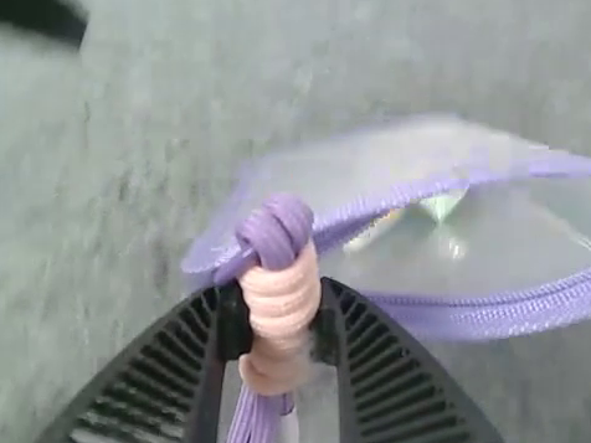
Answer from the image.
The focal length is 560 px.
Prompt: How far off is pixel (113, 283) from whoever took this picture? Tell me briefly.
Response: Maybe 329 mm.

Prompt: Tell me the depth offset from pixel (54, 226) to pixel (339, 24). Tell me briefly.
Response: 61 mm more distance.

Prompt: please estimate depth for pixel (261, 318)
Answer in a sentence.
Response: It's about 118 mm away.

Prompt: How far is pixel (196, 200) from me, looking through this camera? Tell me briefly.
Response: About 352 mm from the camera.

